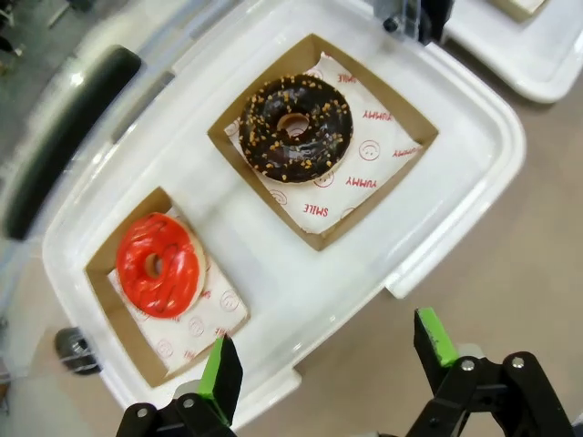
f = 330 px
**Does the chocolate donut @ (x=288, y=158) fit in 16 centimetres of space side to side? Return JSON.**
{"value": true}

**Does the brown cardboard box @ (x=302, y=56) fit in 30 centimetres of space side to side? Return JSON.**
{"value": true}

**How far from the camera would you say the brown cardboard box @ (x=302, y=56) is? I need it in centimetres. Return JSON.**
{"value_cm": 26.3}

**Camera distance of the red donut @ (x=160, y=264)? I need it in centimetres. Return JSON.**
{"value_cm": 27.0}

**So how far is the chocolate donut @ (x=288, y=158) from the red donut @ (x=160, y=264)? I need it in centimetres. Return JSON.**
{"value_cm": 14.1}

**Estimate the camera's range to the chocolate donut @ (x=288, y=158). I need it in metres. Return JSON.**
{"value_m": 0.245}

